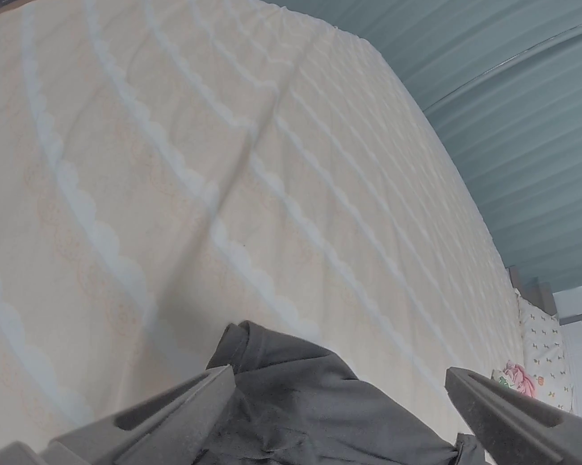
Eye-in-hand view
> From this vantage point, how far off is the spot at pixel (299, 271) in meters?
roughly 0.204 metres
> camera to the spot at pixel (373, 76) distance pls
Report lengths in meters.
roughly 0.635 metres
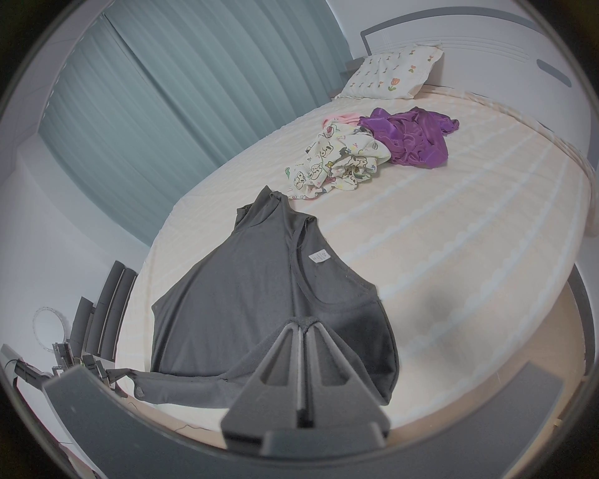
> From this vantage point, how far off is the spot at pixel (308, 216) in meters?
roughly 0.312 metres
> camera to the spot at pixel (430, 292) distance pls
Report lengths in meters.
roughly 0.163 metres
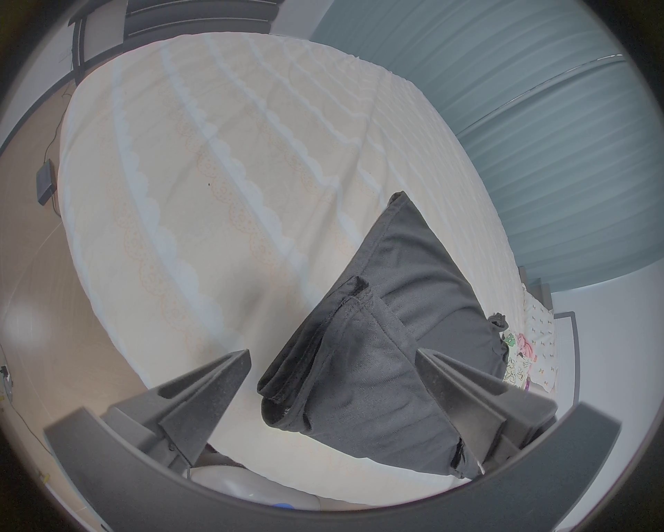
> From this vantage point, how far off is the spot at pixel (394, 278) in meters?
roughly 0.192 metres
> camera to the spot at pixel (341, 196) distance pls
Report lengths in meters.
roughly 0.188 metres
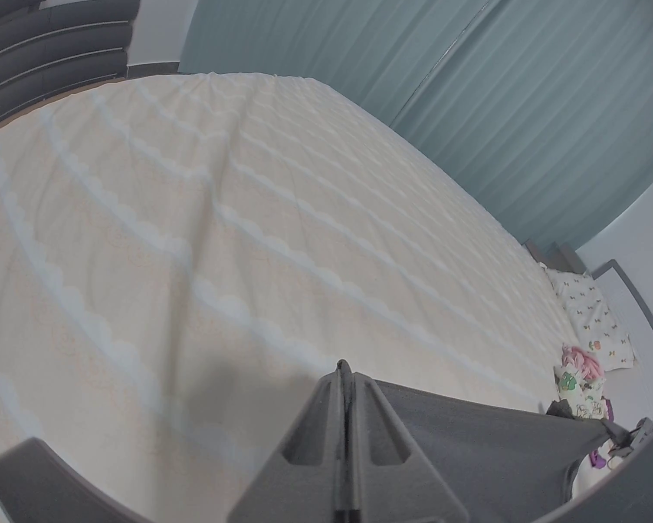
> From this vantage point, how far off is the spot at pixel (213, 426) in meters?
roughly 0.105 metres
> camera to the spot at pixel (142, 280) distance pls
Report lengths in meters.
roughly 0.132 metres
